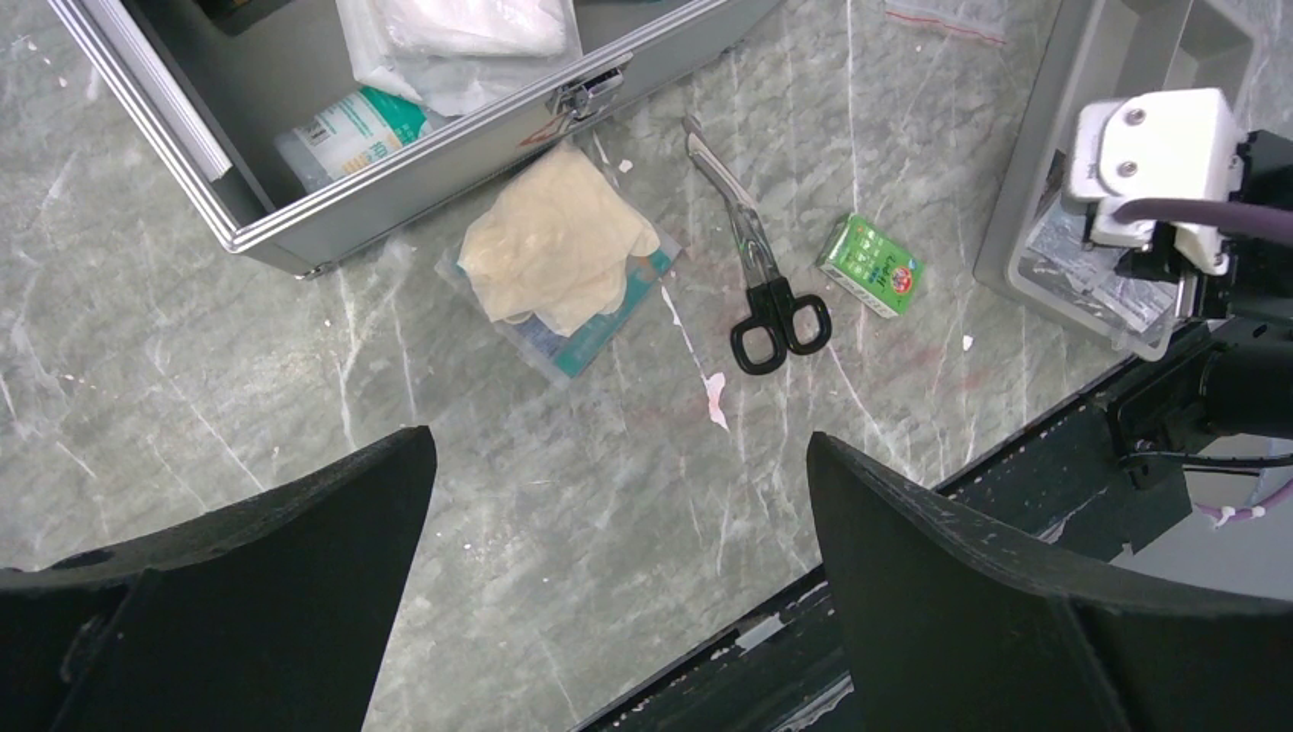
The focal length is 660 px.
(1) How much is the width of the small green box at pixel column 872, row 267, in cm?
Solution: roughly 3.7 cm
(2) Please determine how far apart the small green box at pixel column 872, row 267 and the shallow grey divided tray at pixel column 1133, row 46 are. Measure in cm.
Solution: Roughly 27.1 cm in a straight line.
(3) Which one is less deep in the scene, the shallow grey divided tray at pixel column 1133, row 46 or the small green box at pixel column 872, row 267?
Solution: The small green box, I think.
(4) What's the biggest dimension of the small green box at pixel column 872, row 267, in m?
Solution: Somewhere around 0.060 m.
